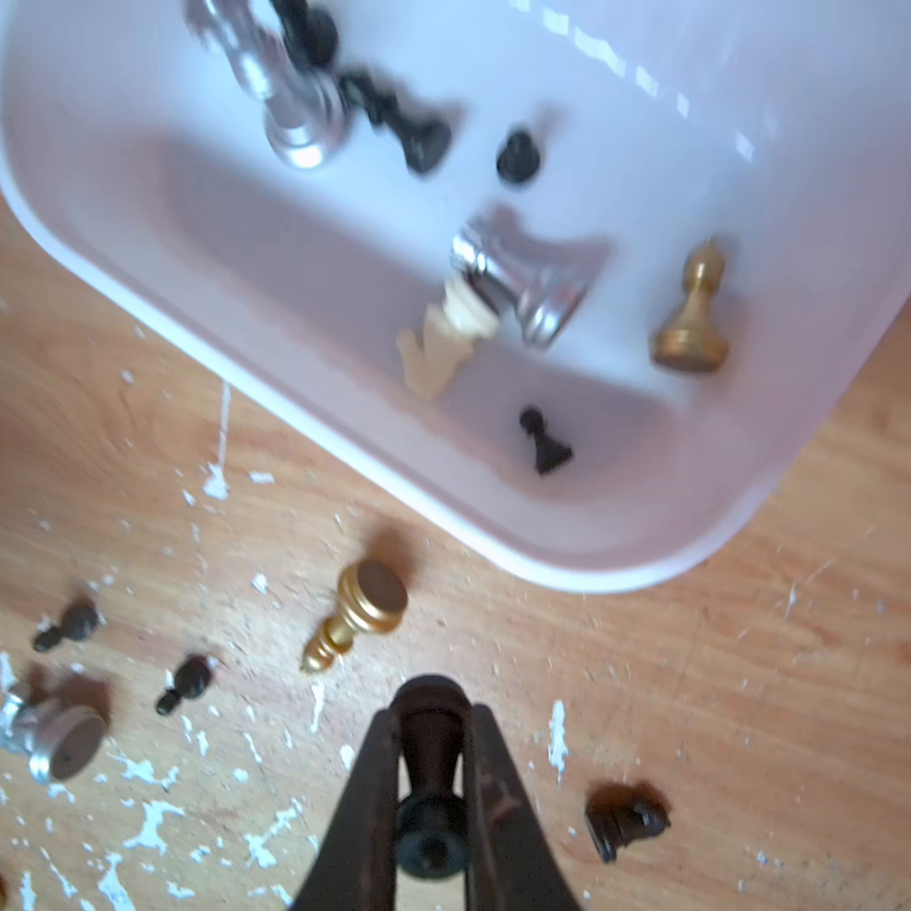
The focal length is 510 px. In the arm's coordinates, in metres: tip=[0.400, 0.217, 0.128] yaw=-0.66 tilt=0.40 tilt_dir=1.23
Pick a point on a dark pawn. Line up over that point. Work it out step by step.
Dark pawn: pixel (430, 762)
Where the gripper would land: (436, 736)
Gap right in the picture ≈ 0.000 m
Gap up in the picture ≈ 0.001 m
Picture right, in the arm's axes = (cos(yaw), sin(yaw)) = (cos(-0.66), sin(-0.66)) = (0.790, -0.613)
Picture up, in the arm's axes = (-sin(yaw), cos(yaw)) = (0.613, 0.790)
Move = gap right · picture right + gap up · picture up = 0.000 · (0.790, -0.613) + 0.001 · (0.613, 0.790) = (0.001, 0.001) m
New position = tip + move = (0.400, 0.217) + (0.001, 0.001) = (0.401, 0.218) m
Length of the move = √(0.001² + 0.001²) = 0.001 m
Lined up before the move (within 0.02 m)? 0.001 < 0.02, so yes
